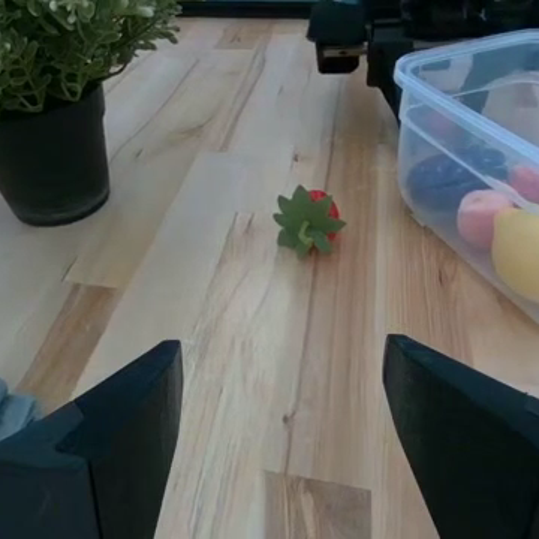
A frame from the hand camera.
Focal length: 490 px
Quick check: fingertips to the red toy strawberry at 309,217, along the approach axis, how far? Roughly 0.160m.
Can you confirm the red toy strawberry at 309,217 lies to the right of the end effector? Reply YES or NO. YES
